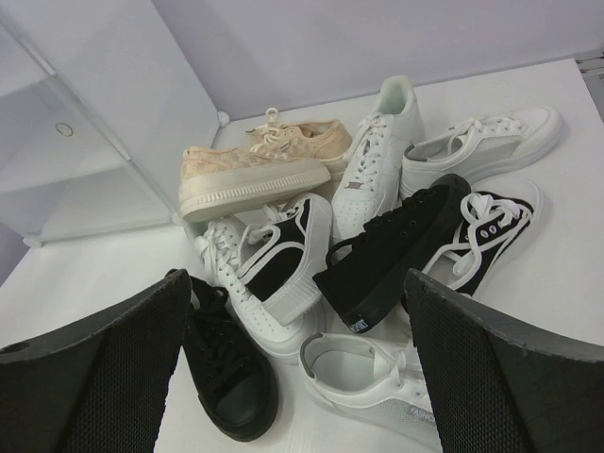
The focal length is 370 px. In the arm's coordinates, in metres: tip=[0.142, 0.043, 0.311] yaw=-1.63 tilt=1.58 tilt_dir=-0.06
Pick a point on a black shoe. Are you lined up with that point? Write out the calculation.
Black shoe: at (363, 287)
Going straight down, the gripper lands at: (396, 425)
Offset right in the picture ≈ -0.001 m
Offset up in the picture ≈ 0.106 m
Picture right, in the arm's axes = (cos(yaw), sin(yaw)) = (cos(-1.63), sin(-1.63)) = (-0.059, -0.998)
Picture up, in the arm's axes = (-sin(yaw), cos(yaw)) = (0.998, -0.059)
Move = offset right · picture right + offset up · picture up = -0.001 · (-0.059, -0.998) + 0.106 · (0.998, -0.059) = (0.106, -0.005) m
Target = tip + move = (0.142, 0.043) + (0.106, -0.005) = (0.248, 0.038) m
Distance to move = √(0.106² + (-0.005)²) = 0.106 m
Lined up (within 0.02 m)? 0.106 ≥ 0.02, so no
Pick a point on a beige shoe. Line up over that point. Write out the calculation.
Beige shoe: at (229, 181)
Going straight down, the gripper lands at: (396, 425)
Offset right in the picture ≈ -0.141 m
Offset up in the picture ≈ 0.259 m
Picture right, in the arm's axes = (cos(yaw), sin(yaw)) = (cos(-1.63), sin(-1.63)) = (-0.059, -0.998)
Picture up, in the arm's axes = (-sin(yaw), cos(yaw)) = (0.998, -0.059)
Move = offset right · picture right + offset up · picture up = -0.141 · (-0.059, -0.998) + 0.259 · (0.998, -0.059) = (0.267, 0.125) m
Target = tip + move = (0.142, 0.043) + (0.267, 0.125) = (0.409, 0.168) m
Distance to move = √(0.267² + 0.125²) = 0.295 m
Lined up before the move (within 0.02 m)? 0.295 ≥ 0.02, so no
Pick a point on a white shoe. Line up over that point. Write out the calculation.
White shoe: at (485, 146)
Going straight down, the gripper lands at: (396, 425)
Offset right in the picture ≈ 0.173 m
Offset up in the picture ≈ 0.310 m
Picture right, in the arm's axes = (cos(yaw), sin(yaw)) = (cos(-1.63), sin(-1.63)) = (-0.059, -0.998)
Picture up, in the arm's axes = (-sin(yaw), cos(yaw)) = (0.998, -0.059)
Move = offset right · picture right + offset up · picture up = 0.173 · (-0.059, -0.998) + 0.310 · (0.998, -0.059) = (0.299, -0.191) m
Target = tip + move = (0.142, 0.043) + (0.299, -0.191) = (0.441, -0.148) m
Distance to move = √(0.299² + (-0.191)²) = 0.355 m
Lined up before the move (within 0.02 m)? 0.355 ≥ 0.02, so no
